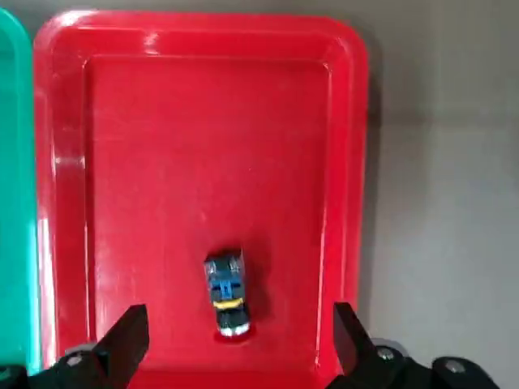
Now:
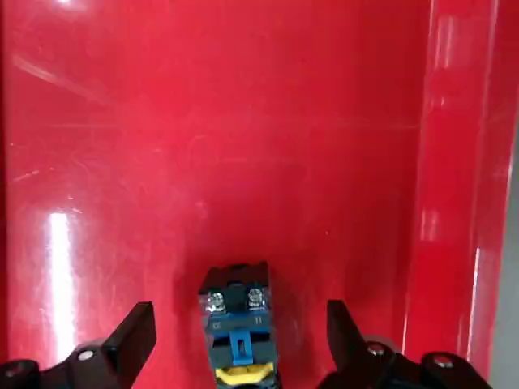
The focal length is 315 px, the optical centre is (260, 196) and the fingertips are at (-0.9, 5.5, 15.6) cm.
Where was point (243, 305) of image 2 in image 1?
[227, 269]
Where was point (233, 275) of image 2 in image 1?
[221, 255]
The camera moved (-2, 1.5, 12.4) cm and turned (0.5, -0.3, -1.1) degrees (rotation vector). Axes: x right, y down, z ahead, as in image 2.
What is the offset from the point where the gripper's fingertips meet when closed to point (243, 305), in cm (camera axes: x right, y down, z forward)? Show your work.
In image 1: (227, 269)
Lens distortion: small
Corrected for the turn = (227, 269) rotated by (-0.5, 0.3, 1.1) degrees = (227, 271)
Shift in y = 271 - 305 = -34 px
Pixels from centre = 271 - 196 = 75 px
Depth = (focal length * move down - pixels from centre * move ahead) / shift = (315 * 1.5 - 75 * 12.4) / (-34) = (472.5 - 930) / (-34) = -457.5 / (-34) = 13.5 cm
Right of the camera = (x - centre x) * depth / focal length = (243 - 260) * 13.5 / 315 = -0.7 cm
Down from the camera = (y - centre y) * depth / focal length = (305 - 196) * 13.5 / 315 = 4.7 cm
Offset = (right, down, depth) - fingertips = (-0.7, 4.7, 13.5) - (-0.9, 5.5, 15.6) = (0.2, -0.8, -2.1) cm
Between the fingers? yes
